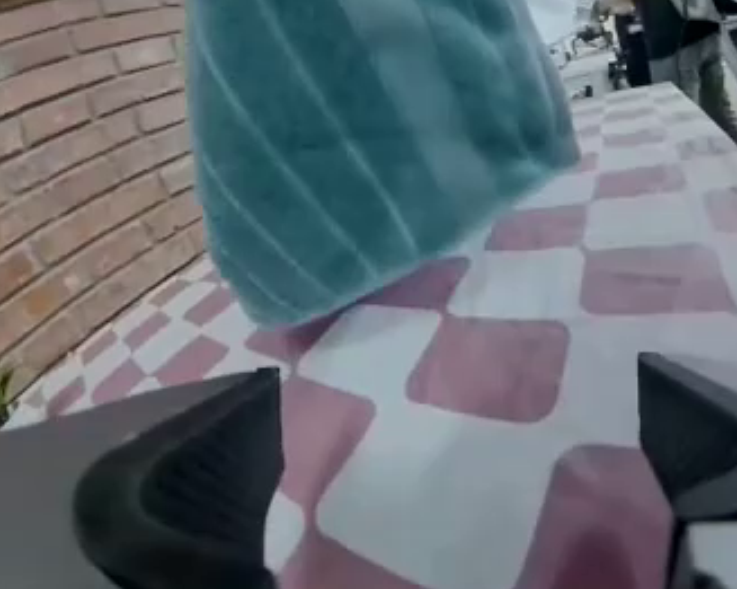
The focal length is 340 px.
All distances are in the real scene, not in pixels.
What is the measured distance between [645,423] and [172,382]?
0.350 m

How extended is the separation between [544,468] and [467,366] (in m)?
0.071

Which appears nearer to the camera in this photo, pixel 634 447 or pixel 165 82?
pixel 634 447

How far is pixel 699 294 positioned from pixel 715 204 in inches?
4.22

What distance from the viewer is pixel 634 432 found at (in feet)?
0.369

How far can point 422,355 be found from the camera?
0.694 ft

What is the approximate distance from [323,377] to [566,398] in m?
0.151

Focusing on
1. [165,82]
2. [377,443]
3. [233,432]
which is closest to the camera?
[233,432]

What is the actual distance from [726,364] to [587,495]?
0.277ft

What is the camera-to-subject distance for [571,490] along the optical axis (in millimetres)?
113

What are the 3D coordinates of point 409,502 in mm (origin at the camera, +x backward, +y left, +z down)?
(-145, -13, 90)

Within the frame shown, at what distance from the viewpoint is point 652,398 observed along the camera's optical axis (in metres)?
0.069

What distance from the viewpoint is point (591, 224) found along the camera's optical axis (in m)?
0.226

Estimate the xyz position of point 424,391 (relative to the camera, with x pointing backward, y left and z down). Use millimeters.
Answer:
(-190, -29, 54)

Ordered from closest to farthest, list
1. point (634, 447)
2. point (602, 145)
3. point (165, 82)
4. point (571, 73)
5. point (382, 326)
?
point (634, 447), point (382, 326), point (602, 145), point (165, 82), point (571, 73)

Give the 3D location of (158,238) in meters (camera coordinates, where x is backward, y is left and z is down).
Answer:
(-0.604, 0.385, -0.083)

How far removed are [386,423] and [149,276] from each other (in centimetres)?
58.2

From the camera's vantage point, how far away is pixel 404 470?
0.158 metres

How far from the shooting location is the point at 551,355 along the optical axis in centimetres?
16.4

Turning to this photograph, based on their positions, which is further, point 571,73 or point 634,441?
point 571,73

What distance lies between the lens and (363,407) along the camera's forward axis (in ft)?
0.660

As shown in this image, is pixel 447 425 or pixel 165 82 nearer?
pixel 447 425

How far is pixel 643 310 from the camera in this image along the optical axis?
0.487 feet
